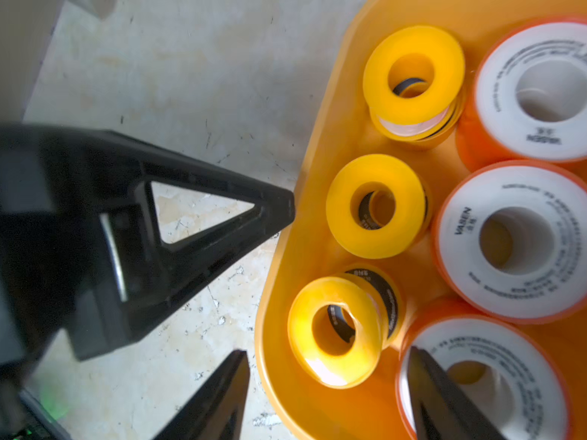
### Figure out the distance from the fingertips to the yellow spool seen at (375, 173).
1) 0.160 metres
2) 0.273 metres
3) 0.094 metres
3) 0.094 metres

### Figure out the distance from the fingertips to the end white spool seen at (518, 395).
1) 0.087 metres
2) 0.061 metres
1) 0.087 metres

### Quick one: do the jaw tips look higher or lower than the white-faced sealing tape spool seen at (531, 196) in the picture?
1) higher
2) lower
2) lower

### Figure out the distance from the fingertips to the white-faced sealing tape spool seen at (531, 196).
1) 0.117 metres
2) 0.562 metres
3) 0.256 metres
1) 0.117 metres

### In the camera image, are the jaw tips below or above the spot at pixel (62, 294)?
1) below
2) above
1) below

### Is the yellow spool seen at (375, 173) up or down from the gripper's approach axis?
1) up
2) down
1) up

